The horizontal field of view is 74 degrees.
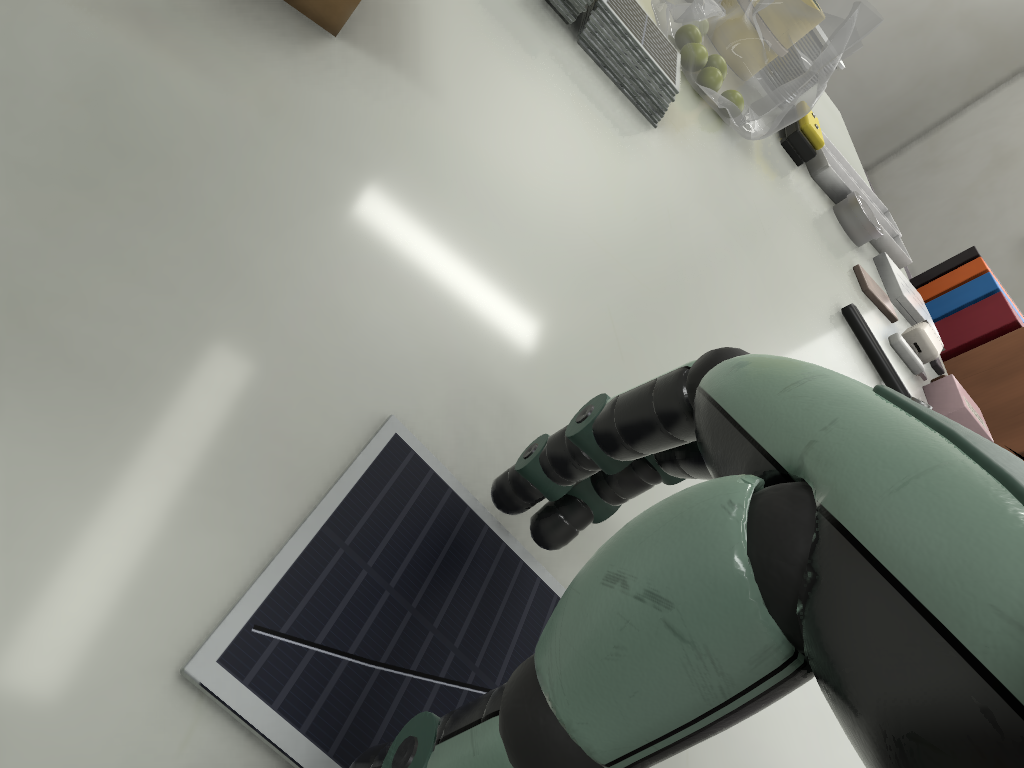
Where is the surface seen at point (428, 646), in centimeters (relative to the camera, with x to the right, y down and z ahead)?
(-1.9, 6.0, 15.7)

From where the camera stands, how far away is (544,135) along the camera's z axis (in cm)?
34.1

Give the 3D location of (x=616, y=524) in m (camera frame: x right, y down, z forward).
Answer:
(0.036, 0.048, 0.233)

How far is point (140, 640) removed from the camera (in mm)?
120

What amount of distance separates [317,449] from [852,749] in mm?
250

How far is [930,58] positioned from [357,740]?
12.584 feet

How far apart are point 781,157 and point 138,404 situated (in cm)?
77.0

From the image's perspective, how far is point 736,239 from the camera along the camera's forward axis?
1.610 feet

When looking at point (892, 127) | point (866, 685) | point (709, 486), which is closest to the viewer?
point (866, 685)

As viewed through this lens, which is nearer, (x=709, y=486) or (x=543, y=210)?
(x=709, y=486)

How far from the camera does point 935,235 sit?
2894 mm

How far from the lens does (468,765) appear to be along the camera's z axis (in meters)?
0.094

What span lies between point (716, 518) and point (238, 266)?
0.462 feet

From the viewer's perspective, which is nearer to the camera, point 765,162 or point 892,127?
point 765,162

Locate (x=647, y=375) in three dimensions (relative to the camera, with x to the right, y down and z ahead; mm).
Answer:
(59, -4, 299)

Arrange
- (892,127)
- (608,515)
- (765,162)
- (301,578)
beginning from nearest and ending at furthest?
1. (301,578)
2. (608,515)
3. (765,162)
4. (892,127)

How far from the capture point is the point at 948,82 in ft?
10.304

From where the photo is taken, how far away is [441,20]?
32.0cm

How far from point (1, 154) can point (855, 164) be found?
135.5 centimetres

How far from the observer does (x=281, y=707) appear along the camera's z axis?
12.9 centimetres

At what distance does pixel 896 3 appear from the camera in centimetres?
295.3

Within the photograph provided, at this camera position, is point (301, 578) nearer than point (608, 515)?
Yes

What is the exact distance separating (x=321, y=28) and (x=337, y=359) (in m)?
0.141
